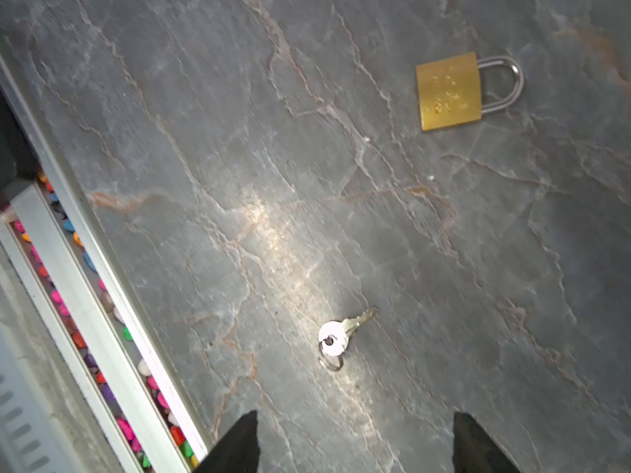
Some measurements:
Question: Which vertical edge of the frame is not the closest one to the brass padlock, left or right?
A: right
B: left
Answer: B

Question: In a left-right mirrored copy of this photo, which side shows the brass padlock, left or right?
A: right
B: left
Answer: B

